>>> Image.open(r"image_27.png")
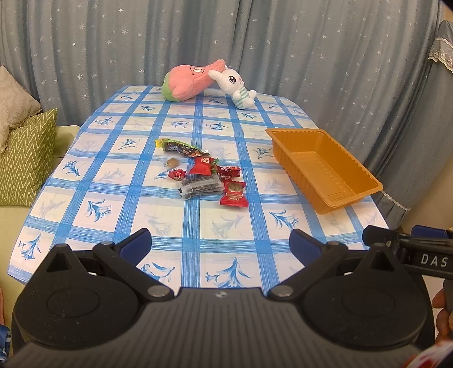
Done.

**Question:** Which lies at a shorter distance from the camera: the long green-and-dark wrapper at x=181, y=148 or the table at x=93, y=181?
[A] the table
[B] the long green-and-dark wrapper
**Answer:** [A]

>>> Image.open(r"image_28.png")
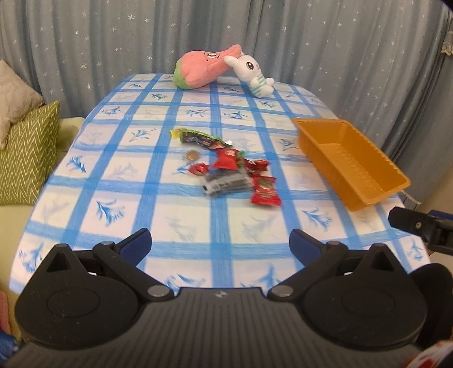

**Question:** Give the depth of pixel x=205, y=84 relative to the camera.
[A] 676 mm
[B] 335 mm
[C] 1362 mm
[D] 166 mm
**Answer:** [A]

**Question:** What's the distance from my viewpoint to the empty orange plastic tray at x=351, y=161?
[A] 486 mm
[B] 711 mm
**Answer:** [A]

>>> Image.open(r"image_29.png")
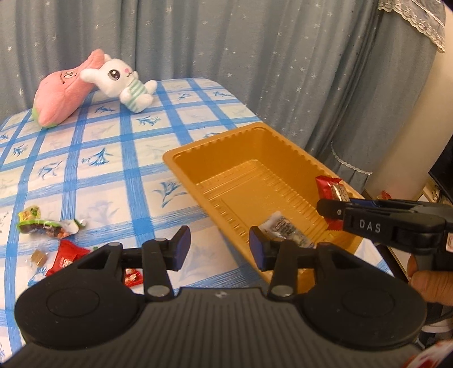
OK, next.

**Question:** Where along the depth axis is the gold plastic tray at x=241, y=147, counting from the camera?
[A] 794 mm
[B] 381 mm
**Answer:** [B]

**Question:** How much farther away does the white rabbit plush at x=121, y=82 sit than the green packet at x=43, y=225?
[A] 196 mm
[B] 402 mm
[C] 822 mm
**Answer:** [A]

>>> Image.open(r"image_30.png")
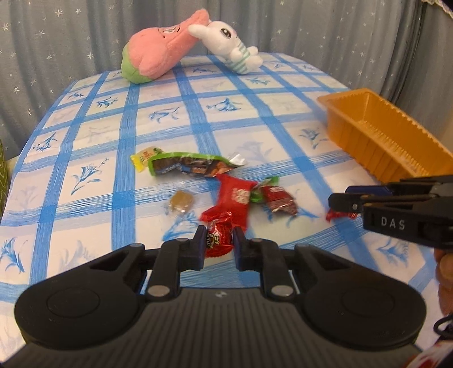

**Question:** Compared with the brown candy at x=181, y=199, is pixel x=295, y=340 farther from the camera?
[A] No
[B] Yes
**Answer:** [A]

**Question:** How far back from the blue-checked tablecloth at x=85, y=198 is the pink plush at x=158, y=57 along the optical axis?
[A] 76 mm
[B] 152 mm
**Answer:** [B]

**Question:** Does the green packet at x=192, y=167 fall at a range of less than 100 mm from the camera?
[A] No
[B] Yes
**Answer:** [A]

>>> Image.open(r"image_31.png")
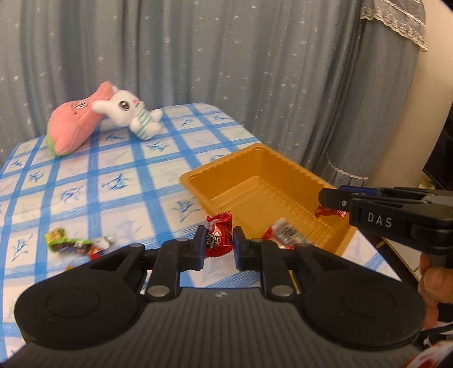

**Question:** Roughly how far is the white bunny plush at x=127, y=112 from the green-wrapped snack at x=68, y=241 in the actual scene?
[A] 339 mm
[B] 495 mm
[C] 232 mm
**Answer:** [A]

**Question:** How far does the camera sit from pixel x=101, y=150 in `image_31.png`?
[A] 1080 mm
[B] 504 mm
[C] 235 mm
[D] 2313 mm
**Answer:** [B]

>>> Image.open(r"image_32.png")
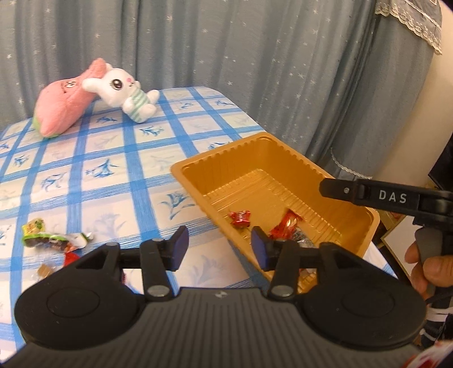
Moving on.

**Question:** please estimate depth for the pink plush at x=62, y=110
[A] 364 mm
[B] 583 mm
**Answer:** [A]

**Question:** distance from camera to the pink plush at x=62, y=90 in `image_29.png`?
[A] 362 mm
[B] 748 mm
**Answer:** [A]

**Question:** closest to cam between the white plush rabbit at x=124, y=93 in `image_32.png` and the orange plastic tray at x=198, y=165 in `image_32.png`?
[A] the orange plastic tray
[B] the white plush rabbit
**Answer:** [A]

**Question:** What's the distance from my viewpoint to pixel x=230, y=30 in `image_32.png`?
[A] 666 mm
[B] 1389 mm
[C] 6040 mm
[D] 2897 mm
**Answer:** [A]

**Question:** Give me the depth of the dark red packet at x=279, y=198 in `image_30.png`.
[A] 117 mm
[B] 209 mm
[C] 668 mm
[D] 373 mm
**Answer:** [B]

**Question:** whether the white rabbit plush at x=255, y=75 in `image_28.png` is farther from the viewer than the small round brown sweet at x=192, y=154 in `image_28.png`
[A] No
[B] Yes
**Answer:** [B]

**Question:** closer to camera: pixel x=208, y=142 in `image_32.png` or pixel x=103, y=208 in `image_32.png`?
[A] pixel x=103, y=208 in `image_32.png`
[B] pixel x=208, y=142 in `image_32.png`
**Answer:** [A]

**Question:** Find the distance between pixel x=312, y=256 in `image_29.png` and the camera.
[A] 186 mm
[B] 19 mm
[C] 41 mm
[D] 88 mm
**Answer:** [D]

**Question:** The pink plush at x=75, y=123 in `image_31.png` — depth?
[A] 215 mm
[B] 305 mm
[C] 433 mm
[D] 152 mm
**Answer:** [C]

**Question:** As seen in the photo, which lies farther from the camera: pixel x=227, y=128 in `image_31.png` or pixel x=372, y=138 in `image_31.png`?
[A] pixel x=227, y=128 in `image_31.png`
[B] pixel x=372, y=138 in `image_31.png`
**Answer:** [B]

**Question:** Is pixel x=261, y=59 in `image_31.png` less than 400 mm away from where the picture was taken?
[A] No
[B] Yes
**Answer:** [A]

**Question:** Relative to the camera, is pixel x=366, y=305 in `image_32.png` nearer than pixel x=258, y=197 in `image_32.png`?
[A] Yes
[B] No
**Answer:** [A]

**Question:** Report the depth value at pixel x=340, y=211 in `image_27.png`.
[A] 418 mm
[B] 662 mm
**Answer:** [A]

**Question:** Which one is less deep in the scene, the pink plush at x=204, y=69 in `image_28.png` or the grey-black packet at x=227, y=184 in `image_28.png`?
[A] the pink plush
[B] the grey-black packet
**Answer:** [B]

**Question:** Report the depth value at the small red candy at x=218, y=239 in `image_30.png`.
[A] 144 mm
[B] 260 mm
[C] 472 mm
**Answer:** [A]

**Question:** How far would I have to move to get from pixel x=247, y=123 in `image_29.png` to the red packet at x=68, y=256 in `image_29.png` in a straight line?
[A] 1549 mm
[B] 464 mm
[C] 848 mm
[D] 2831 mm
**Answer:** [B]

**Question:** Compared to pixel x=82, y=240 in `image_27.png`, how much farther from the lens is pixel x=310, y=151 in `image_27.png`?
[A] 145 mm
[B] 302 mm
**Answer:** [B]

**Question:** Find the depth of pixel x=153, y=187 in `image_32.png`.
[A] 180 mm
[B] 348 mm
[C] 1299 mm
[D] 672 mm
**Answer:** [B]

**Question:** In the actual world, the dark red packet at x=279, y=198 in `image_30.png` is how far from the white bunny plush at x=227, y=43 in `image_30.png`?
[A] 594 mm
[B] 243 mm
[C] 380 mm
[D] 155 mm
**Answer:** [C]

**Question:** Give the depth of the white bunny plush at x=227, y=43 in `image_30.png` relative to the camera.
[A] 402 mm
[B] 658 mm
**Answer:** [A]

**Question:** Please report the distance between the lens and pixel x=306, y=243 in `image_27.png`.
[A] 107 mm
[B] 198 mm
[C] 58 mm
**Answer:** [A]

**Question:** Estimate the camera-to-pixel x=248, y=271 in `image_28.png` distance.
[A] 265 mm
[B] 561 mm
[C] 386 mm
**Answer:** [A]

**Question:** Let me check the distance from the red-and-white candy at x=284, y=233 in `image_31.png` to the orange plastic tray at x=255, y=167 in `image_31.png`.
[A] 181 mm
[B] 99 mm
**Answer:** [A]

